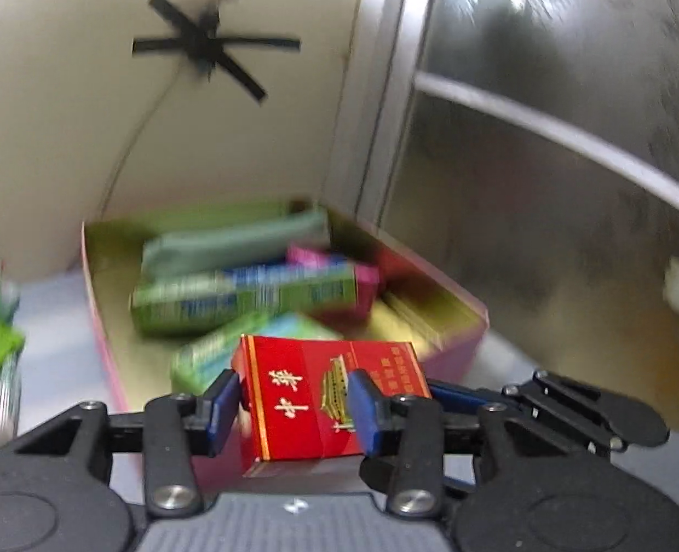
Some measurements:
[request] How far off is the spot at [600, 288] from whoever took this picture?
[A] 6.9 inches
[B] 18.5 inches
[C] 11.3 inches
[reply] [B] 18.5 inches
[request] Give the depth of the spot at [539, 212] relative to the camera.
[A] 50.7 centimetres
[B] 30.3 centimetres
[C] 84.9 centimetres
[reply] [A] 50.7 centimetres
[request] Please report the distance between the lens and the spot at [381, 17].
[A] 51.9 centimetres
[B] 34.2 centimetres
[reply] [A] 51.9 centimetres
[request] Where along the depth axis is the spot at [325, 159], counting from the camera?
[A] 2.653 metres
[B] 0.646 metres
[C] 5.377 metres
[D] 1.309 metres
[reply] [B] 0.646 metres
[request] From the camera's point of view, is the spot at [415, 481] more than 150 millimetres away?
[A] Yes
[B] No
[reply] [B] No
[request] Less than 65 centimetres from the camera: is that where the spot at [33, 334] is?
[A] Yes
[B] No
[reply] [A] Yes
